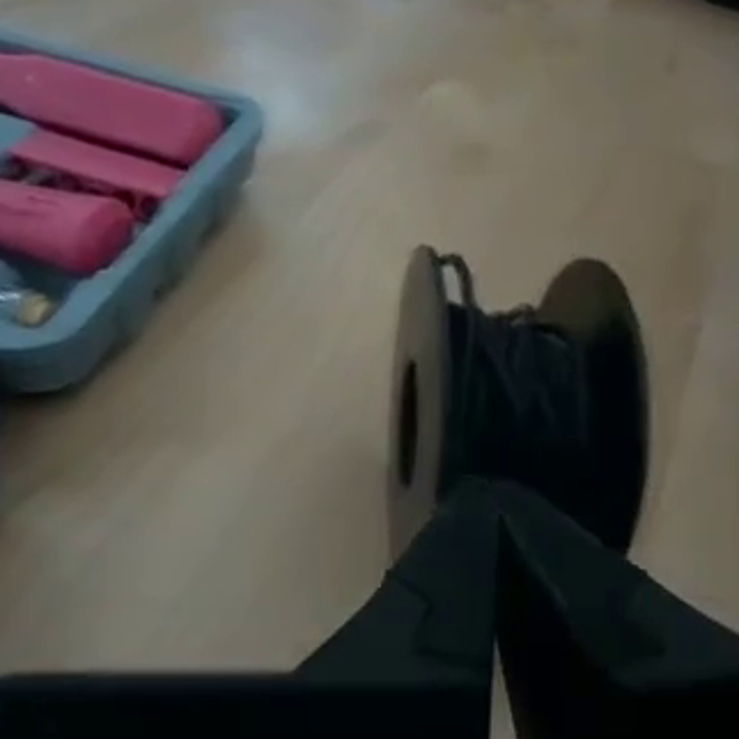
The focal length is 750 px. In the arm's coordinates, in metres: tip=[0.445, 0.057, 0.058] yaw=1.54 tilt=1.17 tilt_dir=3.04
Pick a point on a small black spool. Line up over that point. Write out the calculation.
Small black spool: pixel (512, 402)
Spot straight below the gripper: (426, 675)
Offset right in the picture: about 0.003 m
Offset up in the picture: about 0.018 m
Picture right, in the arm's axes = (cos(yaw), sin(yaw)) = (cos(1.54), sin(1.54)) = (0.031, 1.000)
Picture up, in the arm's axes = (-sin(yaw), cos(yaw)) = (-1.000, 0.031)
Move = offset right * picture right + offset up * picture up = 0.003 * (0.031, 1.000) + 0.018 * (-1.000, 0.031) = (-0.018, 0.004) m
New position = tip + move = (0.445, 0.057) + (-0.018, 0.004) = (0.427, 0.061) m
Length of the move = sqrt((-0.018)^2 + 0.004^2) = 0.018 m
Lined up to begin with (within 0.02 m)? 0.018 < 0.02, so yes
